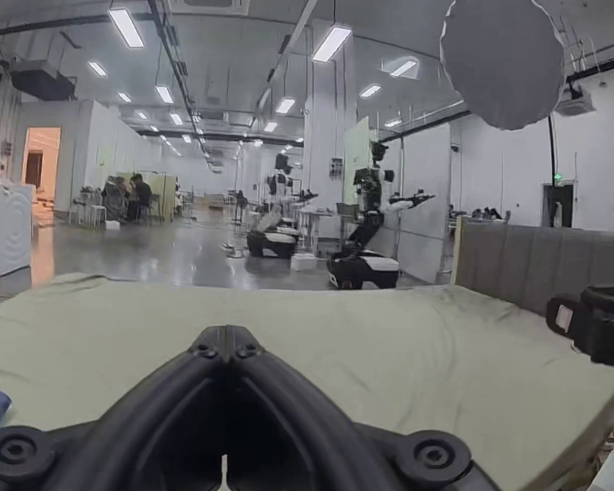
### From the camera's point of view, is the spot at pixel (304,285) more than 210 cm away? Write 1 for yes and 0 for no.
1

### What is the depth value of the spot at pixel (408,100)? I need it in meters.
9.336

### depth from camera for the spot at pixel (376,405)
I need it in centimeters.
56.6

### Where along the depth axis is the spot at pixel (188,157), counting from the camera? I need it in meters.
7.794

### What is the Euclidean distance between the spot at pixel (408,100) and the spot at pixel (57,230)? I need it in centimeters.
1069.6

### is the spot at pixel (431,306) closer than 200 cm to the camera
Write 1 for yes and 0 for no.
1

